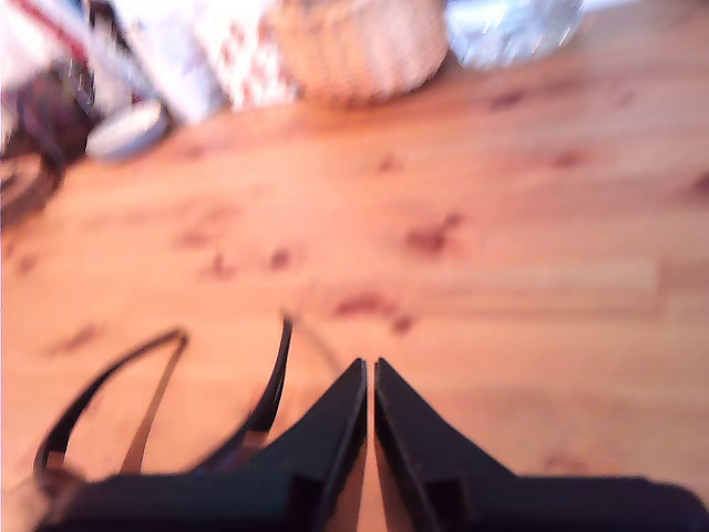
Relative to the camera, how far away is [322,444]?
0.286ft

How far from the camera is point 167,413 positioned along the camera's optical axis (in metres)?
0.343

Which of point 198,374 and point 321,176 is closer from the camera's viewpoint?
point 198,374

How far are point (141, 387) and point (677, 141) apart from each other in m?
0.450

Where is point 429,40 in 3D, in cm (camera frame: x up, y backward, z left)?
(27.0, -59.6, -8.0)

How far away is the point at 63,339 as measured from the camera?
449 millimetres

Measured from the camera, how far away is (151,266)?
50.0cm

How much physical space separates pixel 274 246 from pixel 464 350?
22.1cm

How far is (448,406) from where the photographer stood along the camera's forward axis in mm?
281

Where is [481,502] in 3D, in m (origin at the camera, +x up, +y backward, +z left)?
(-0.025, -0.054, -0.013)

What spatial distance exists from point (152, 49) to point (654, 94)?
2.245ft

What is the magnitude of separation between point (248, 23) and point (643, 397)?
663 millimetres

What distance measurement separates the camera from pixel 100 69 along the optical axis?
0.860 meters

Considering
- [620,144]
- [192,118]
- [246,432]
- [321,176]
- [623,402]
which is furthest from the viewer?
[192,118]

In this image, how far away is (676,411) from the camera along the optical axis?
242mm

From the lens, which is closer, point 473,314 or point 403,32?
point 473,314

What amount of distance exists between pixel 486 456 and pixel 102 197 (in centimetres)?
71.3

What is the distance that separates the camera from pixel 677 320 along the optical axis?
0.277 metres

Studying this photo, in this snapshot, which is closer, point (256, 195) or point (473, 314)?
point (473, 314)

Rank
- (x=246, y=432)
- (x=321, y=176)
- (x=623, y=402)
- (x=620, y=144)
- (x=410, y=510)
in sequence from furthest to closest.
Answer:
(x=321, y=176), (x=620, y=144), (x=246, y=432), (x=623, y=402), (x=410, y=510)

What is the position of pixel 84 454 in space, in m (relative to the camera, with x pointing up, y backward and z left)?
(-0.125, -0.338, 0.186)

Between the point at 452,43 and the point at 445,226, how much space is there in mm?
343

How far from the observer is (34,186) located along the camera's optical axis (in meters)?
0.726
